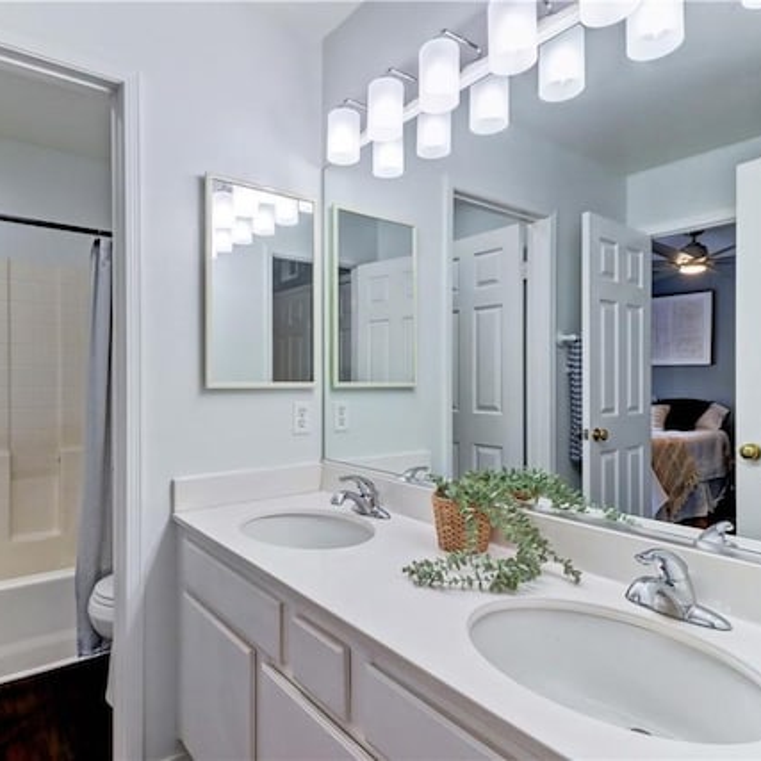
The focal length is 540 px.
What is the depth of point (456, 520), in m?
1.275
